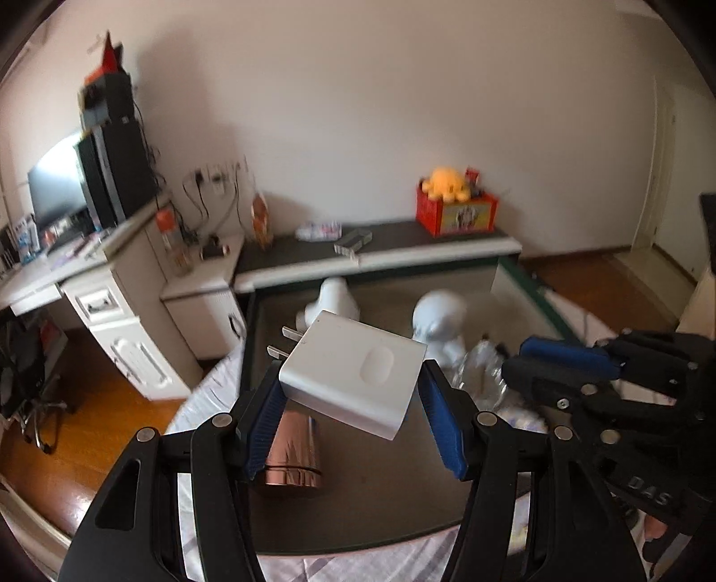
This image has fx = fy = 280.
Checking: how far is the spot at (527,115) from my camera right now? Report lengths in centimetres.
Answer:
97.4 centimetres.
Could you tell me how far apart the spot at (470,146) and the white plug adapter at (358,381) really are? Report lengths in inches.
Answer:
51.9 inches.
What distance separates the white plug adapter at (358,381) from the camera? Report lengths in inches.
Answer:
3.7 inches.
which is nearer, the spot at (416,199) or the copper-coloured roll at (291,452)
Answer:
The copper-coloured roll at (291,452).
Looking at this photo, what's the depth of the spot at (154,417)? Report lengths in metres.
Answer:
0.865 metres.
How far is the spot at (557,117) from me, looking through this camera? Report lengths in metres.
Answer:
0.975 metres.
